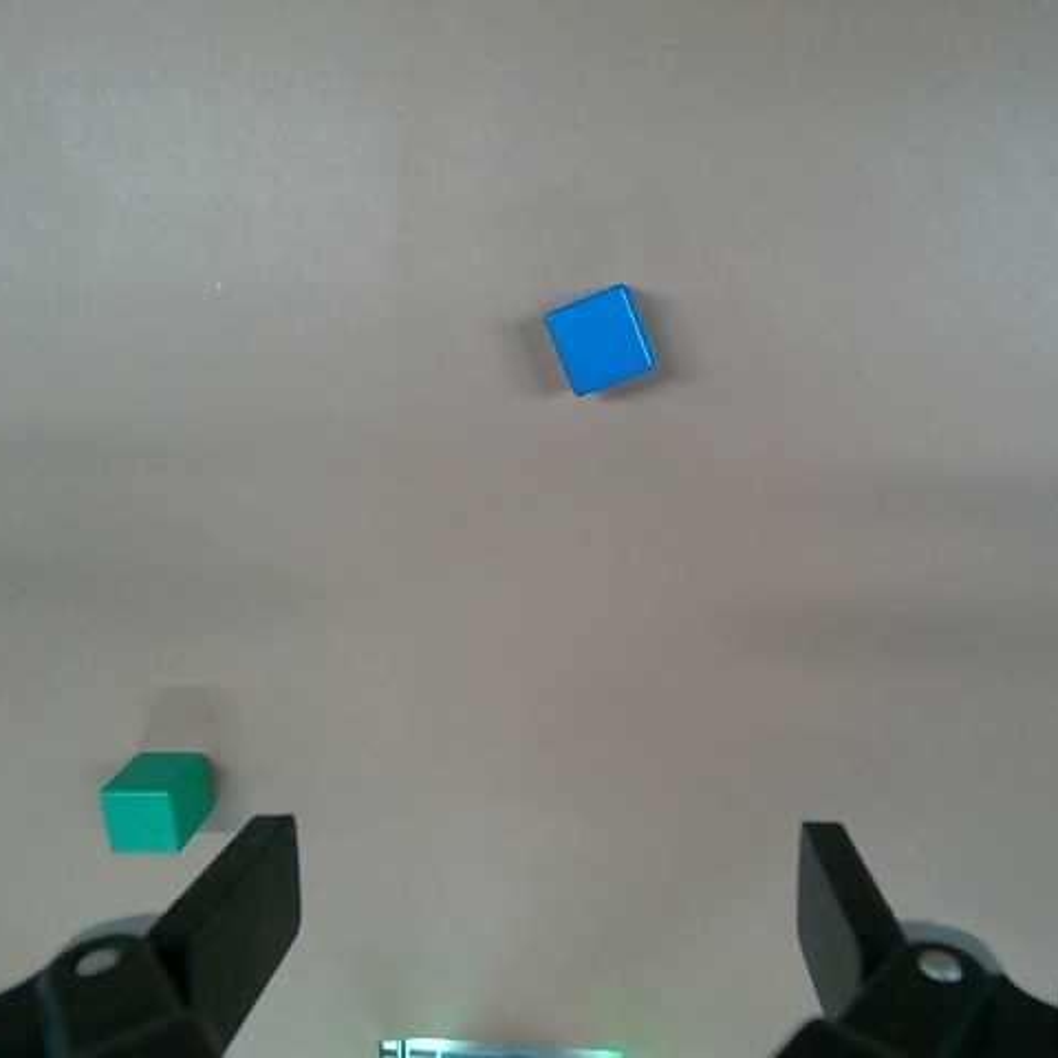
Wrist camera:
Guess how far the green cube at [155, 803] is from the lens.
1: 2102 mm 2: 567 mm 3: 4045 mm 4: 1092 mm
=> 2
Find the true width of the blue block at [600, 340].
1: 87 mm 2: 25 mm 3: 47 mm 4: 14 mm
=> 3
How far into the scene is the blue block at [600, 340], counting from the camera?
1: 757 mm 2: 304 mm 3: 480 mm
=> 3
